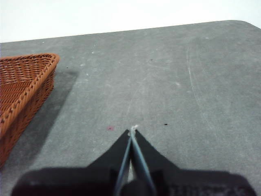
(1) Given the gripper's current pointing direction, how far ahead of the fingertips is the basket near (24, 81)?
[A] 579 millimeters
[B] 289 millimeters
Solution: B
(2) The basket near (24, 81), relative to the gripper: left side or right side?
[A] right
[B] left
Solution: B
